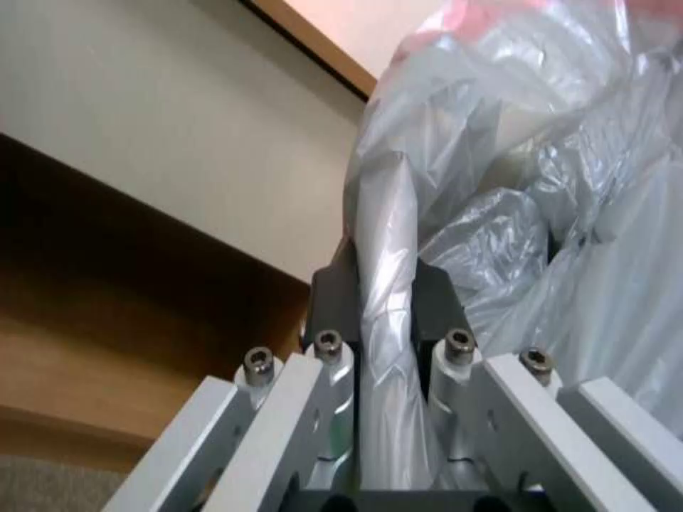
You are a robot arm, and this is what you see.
**Question:** The spot at pixel (92, 52) vs the spot at pixel (303, 240): is the first one nearer the camera? (Y/N)
**Answer:** Y

**Question:** So how much further back is the spot at pixel (151, 316) than the spot at pixel (343, 139), then?
**Answer:** 213 mm

**Question:** Say which is more distant from the camera: the spot at pixel (23, 232) or the spot at pixel (131, 173).
**Answer:** the spot at pixel (23, 232)

**Question:** what depth is the spot at pixel (351, 25) at
**Answer:** 579 mm

**Question:** Distance from the spot at pixel (343, 139) to the spot at pixel (351, 25)?
**Answer:** 346 mm

**Question:** Between the spot at pixel (151, 316) and the spot at pixel (131, 173), how far is it?
**Answer:** 292 mm

